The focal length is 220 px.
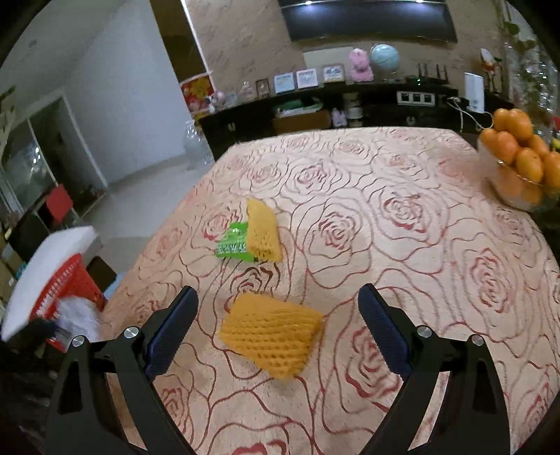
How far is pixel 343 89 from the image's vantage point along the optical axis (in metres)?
0.958

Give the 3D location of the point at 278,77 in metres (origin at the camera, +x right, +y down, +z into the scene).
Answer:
(-0.003, -0.938, 1.082)

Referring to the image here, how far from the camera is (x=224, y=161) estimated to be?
51.8 cm

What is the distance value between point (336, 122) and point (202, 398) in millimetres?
1489

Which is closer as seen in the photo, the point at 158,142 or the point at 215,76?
the point at 215,76

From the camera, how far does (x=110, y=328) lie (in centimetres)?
20.6

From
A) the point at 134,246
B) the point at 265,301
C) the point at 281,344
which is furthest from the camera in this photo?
the point at 134,246

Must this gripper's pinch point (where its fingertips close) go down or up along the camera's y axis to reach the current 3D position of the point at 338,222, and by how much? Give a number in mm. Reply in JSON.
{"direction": "up", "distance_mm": 47}

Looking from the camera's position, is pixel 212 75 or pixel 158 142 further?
pixel 158 142

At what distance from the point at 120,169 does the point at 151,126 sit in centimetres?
113.0

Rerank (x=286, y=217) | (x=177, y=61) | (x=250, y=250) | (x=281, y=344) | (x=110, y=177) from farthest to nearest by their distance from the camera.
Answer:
(x=110, y=177) > (x=177, y=61) > (x=286, y=217) > (x=250, y=250) > (x=281, y=344)

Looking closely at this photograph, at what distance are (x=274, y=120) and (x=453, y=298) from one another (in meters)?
1.352

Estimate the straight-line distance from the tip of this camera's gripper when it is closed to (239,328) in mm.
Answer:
64

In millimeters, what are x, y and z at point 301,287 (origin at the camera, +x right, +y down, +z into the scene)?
(22, 53, 199)

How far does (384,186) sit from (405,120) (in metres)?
0.982

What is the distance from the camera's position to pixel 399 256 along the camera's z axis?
191 mm

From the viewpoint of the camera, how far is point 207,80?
1431mm

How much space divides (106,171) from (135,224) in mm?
2255

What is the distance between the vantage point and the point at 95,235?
0.517 m

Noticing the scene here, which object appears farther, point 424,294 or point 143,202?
point 143,202

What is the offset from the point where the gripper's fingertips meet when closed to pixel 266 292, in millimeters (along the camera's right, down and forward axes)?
(-13, 24, 75)

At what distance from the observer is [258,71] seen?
1.338m

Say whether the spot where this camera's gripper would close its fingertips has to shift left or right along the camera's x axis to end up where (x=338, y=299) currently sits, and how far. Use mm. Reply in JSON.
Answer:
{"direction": "right", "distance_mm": 52}

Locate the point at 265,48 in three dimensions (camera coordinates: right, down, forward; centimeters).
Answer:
(-9.5, -137.1, 118.4)

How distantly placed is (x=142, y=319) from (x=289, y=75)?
53.79 inches

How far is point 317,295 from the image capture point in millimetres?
188

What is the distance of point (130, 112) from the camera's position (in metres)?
1.790
